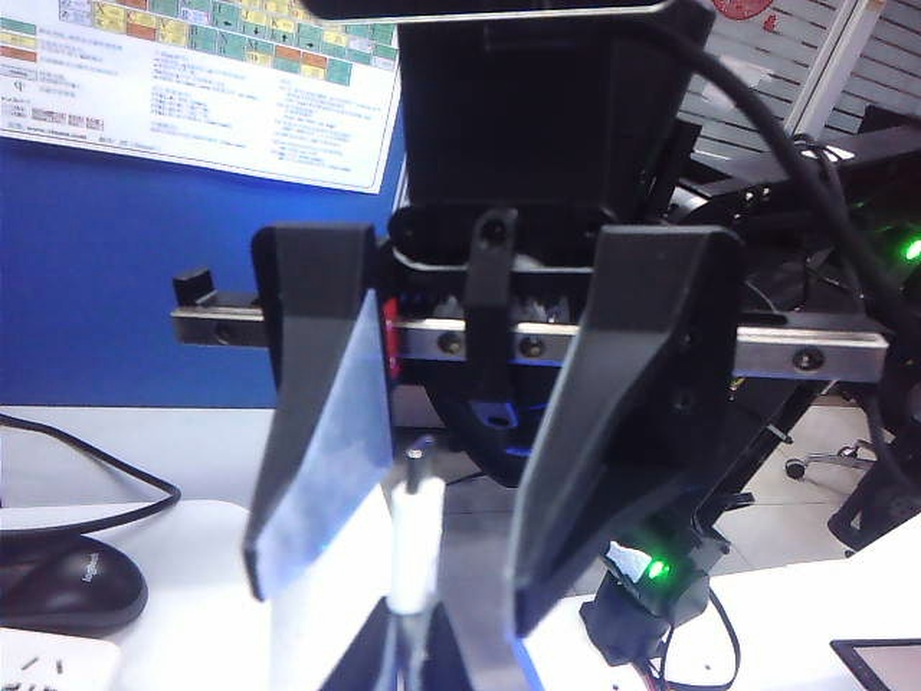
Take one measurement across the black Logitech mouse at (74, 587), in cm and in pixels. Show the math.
True span: about 5.0 cm
Opposite edges: (70, 634), (79, 537)
Apparent span = sqrt((79 - 70)^2 + (634 - 537)^2) = 97 px
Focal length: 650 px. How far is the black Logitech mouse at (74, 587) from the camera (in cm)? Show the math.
Depth = focal length * true span / apparent span = 650 * 5.0 / 97 = 33.5 cm
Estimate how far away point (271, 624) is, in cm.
40.9
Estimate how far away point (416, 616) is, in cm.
8.9
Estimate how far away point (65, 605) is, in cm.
34.4
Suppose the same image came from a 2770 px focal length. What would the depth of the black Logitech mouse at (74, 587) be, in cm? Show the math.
Depth = focal length * true span / apparent span = 2770 * 5.0 / 97 = 142.8 cm
